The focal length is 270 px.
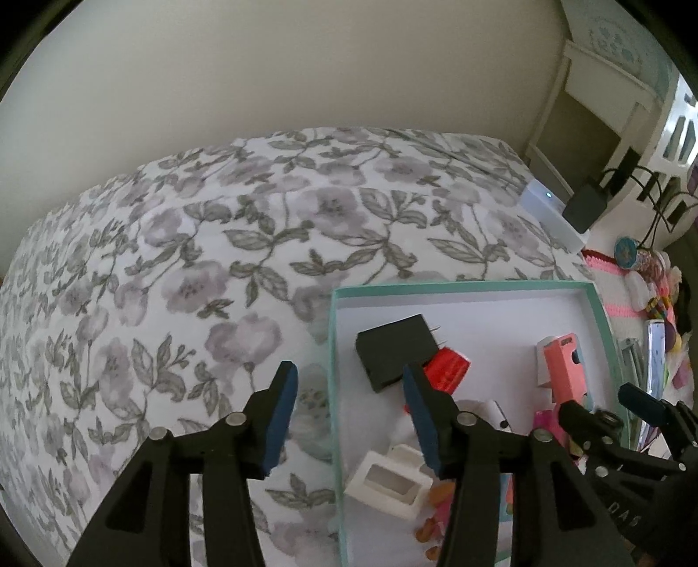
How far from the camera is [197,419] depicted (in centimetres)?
17.3

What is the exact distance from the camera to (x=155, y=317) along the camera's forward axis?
0.712 ft

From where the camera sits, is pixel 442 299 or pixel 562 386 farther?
pixel 442 299

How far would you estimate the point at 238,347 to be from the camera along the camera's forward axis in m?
0.207

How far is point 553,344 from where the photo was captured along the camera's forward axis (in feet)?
0.531

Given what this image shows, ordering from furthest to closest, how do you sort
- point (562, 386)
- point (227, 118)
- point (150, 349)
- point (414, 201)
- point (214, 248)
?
1. point (227, 118)
2. point (414, 201)
3. point (214, 248)
4. point (150, 349)
5. point (562, 386)

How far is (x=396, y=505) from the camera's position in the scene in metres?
0.122

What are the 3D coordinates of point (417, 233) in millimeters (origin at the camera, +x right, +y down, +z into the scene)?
(72, -52, 272)

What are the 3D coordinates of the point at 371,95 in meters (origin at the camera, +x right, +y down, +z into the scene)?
(0.038, -0.320, 0.376)

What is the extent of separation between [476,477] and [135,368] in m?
0.276

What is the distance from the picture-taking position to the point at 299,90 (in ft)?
1.170

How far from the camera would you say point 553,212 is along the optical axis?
0.275 meters

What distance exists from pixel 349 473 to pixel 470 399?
11.0cm

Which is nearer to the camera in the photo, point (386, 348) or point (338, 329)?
point (386, 348)

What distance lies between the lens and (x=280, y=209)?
27.9 cm

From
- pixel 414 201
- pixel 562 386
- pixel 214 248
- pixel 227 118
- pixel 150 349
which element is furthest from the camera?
pixel 227 118

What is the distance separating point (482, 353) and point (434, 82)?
0.439 metres

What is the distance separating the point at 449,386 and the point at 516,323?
0.117 meters

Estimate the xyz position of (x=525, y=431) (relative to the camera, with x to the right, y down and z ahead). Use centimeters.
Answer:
(15.1, 12.3, 16.7)

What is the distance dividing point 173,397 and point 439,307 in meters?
0.247

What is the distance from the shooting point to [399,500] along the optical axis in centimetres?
12.4

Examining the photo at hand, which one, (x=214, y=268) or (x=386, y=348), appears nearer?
(x=386, y=348)

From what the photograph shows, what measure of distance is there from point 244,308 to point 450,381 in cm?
17.7
